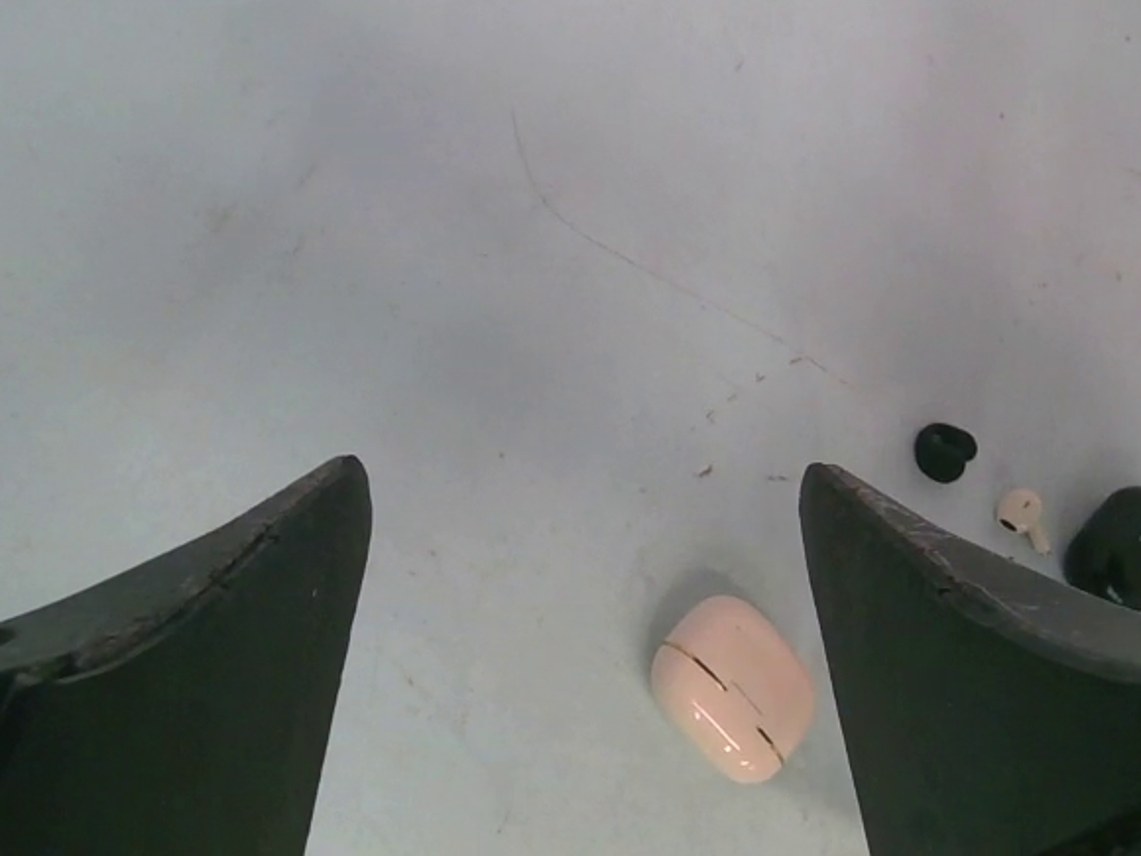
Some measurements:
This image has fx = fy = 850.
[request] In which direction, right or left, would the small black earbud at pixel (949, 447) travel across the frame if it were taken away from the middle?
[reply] Right.
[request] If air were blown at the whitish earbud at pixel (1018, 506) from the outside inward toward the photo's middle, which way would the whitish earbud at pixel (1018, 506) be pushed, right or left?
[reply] Left.
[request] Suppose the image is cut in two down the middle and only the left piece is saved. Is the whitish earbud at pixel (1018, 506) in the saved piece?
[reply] No.
